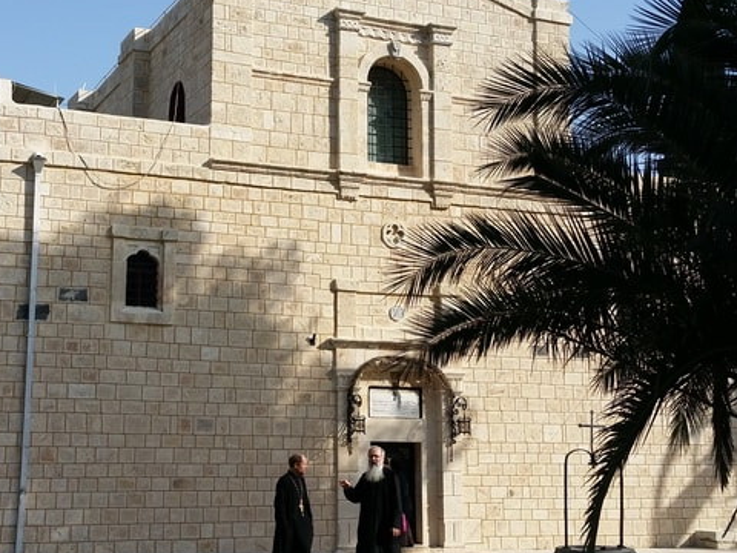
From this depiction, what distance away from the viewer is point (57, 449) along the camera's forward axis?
15.5 m

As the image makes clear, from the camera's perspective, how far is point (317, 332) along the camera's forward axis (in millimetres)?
17354

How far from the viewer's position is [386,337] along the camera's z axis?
1778 centimetres

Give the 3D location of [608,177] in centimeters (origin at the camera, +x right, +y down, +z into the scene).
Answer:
(160, -67, 819)

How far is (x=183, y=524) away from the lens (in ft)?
52.8

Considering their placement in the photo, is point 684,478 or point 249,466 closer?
point 249,466

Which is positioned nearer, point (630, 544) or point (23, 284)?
point (23, 284)

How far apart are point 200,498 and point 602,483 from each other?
10126 millimetres

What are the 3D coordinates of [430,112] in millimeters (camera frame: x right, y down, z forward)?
(953, -2526, 18654)

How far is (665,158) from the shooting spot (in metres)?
7.86

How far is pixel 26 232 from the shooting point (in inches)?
619

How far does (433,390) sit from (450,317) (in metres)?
9.50

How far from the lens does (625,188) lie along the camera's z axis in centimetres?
814

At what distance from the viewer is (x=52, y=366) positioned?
51.2ft

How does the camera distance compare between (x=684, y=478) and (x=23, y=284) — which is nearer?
(x=23, y=284)

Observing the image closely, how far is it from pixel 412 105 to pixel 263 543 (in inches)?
278

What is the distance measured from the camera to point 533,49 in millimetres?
19676

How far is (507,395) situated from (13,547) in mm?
7605

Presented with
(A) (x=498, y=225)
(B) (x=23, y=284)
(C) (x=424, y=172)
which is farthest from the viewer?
(C) (x=424, y=172)

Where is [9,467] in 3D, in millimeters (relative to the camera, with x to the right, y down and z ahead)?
(-4589, 2452, 15211)

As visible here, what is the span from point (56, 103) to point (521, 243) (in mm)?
10590

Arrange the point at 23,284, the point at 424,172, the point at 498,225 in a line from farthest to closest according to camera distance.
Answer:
1. the point at 424,172
2. the point at 23,284
3. the point at 498,225

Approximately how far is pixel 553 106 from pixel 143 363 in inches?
364
